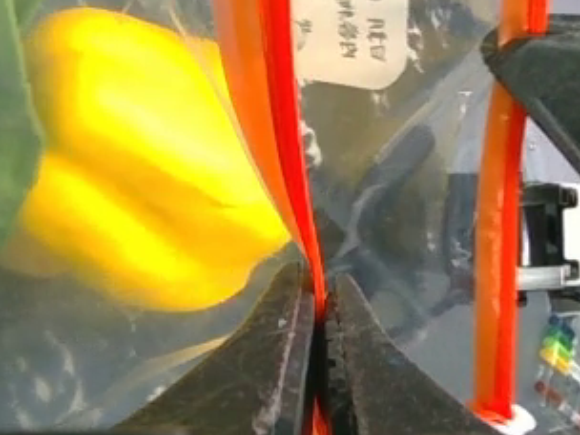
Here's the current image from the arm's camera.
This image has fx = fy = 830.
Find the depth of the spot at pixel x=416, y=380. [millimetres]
91 mm
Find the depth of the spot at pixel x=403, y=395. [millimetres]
88 mm
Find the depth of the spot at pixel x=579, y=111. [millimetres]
195 mm
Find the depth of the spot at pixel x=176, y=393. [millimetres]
87 mm
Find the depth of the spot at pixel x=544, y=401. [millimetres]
831 mm
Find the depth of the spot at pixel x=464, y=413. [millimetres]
84 mm
